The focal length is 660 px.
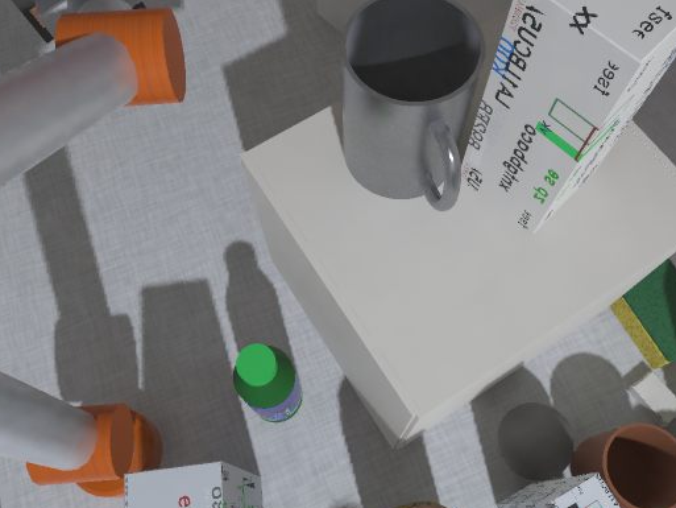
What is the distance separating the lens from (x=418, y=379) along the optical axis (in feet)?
1.374

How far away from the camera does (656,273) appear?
62.9 centimetres

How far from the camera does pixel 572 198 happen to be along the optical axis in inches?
18.26

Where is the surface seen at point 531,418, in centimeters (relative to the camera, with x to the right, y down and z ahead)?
(16.6, 14.1, 56.1)

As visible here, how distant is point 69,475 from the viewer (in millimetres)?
503

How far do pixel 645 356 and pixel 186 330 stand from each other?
1.486 ft

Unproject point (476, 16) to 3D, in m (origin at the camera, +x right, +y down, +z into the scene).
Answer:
(0.123, -0.210, 0.579)

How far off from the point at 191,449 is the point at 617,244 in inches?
16.37

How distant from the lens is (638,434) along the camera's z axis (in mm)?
569

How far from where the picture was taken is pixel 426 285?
0.442m

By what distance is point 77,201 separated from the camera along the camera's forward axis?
2.351 ft

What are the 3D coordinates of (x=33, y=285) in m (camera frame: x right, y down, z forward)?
(-0.314, 0.033, 0.681)

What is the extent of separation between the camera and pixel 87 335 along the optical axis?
0.660 metres

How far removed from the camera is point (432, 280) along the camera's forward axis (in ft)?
1.455
